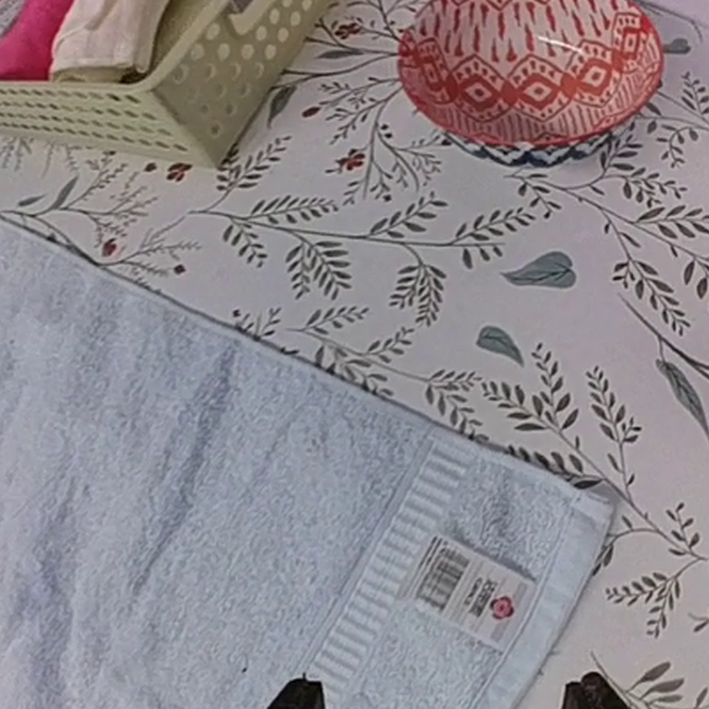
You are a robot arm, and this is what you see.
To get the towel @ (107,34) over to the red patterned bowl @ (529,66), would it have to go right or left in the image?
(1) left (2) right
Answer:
(2)
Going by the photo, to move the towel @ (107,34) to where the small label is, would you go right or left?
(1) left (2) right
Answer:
(2)
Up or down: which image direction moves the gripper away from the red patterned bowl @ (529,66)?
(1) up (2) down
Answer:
(2)
